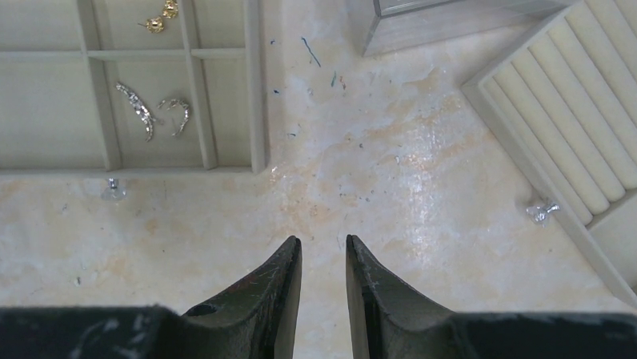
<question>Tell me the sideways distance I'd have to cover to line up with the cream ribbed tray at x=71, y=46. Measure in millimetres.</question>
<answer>190 mm left, more or less.</answer>
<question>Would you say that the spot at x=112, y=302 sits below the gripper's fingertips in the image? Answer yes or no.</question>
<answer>Yes.</answer>
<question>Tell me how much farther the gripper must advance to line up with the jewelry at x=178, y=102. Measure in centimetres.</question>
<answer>Estimated 14.1 cm.</answer>
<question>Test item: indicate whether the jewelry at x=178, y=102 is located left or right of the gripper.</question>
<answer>It's left for the jewelry at x=178, y=102.</answer>
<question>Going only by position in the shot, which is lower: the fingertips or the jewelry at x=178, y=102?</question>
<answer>In the shot, the fingertips appear lower than the jewelry at x=178, y=102.</answer>
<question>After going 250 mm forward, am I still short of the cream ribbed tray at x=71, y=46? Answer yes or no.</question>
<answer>no</answer>
